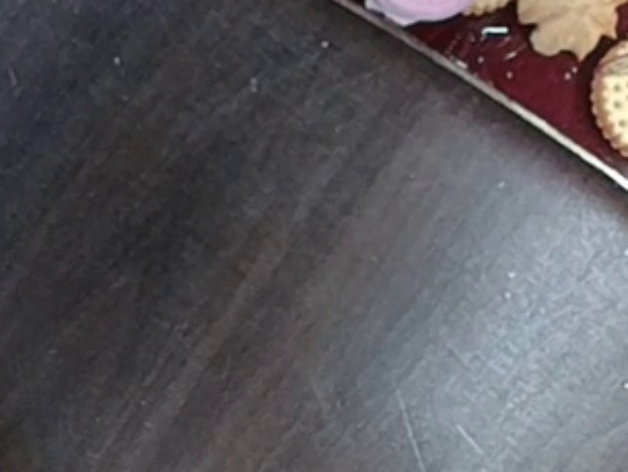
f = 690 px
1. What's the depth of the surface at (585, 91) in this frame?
0.240 metres.
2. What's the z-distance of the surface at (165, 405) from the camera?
0.240 metres.
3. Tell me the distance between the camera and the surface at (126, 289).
0.237 metres.
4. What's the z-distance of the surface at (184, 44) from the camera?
0.235 metres.
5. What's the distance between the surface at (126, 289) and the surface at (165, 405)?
0.043 metres.
